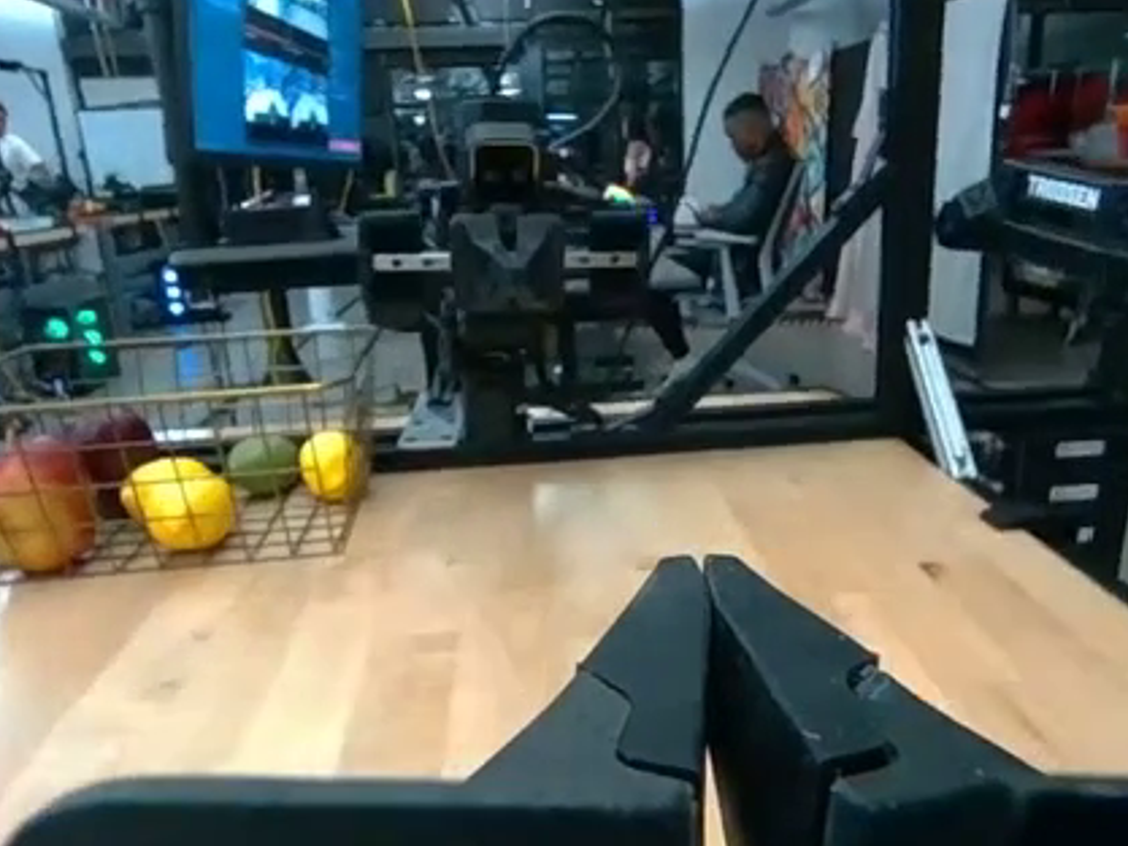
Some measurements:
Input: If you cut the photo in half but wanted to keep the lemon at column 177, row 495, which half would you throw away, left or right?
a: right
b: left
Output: a
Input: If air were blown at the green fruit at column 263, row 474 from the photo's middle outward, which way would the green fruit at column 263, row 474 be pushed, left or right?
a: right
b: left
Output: b
